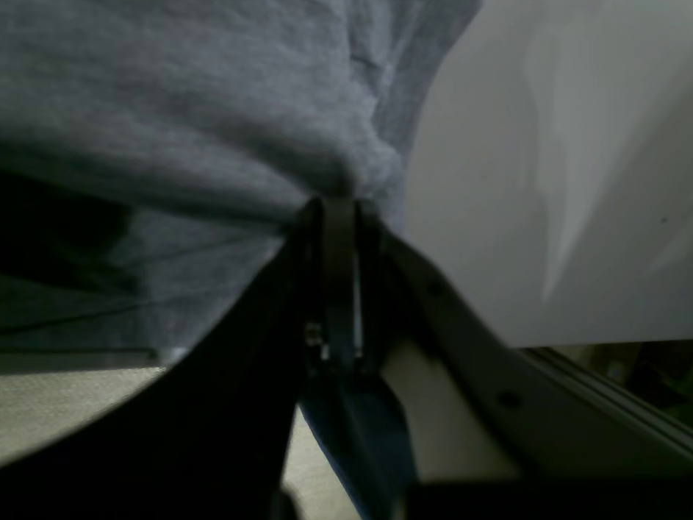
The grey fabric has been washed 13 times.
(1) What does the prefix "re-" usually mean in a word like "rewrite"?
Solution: It usually means "again", so "rewrite" means to write again.
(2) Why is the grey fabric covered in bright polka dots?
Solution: The grey fabric has no polka dots; it looks plain.
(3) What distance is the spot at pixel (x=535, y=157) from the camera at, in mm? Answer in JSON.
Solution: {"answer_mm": 264}
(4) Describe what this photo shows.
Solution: It is a close view from a gripper's camera, with the dark, blurry gripper in the lower middle. Folded grey fabric fills the upper left, beside a smooth pale surface that reflects some light. A beige area and some darker fabric can be seen near the bottom.
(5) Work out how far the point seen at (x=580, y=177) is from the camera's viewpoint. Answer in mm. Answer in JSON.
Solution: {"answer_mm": 291}
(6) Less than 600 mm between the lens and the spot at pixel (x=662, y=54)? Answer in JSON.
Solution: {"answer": true}
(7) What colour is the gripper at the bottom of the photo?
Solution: Mostly black
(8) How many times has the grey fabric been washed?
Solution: 13 times
